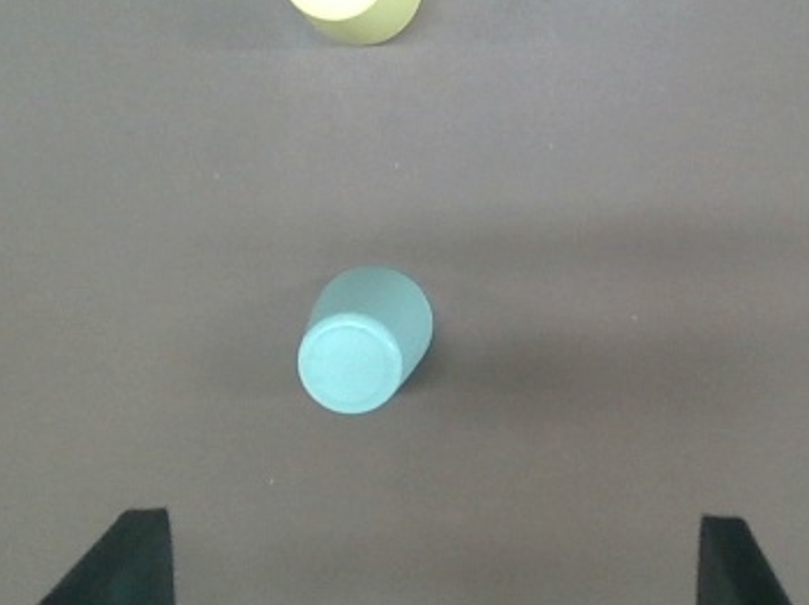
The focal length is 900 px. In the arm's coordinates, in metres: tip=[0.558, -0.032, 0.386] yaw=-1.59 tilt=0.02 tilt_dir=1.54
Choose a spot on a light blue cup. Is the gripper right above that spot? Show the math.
Light blue cup: pixel (370, 324)
Going straight down, the gripper lands at: (494, 235)
Error right in the image ≈ -0.063 m
Error up in the image ≈ -0.034 m
Image right, in the arm's axes = (cos(yaw), sin(yaw)) = (cos(-1.59), sin(-1.59)) = (-0.019, -1.000)
Image up, in the arm's axes = (-sin(yaw), cos(yaw)) = (1.000, -0.019)
Move = error right · image right + error up · image up = -0.063 · (-0.019, -1.000) + (-0.034) · (1.000, -0.019) = (-0.033, 0.064) m
Target = tip + move = (0.558, -0.032) + (-0.033, 0.064) = (0.525, 0.032) m
Distance to move = √((-0.033)² + 0.064²) = 0.072 m
Lined up (within 0.02 m)? 0.072 ≥ 0.02, so no
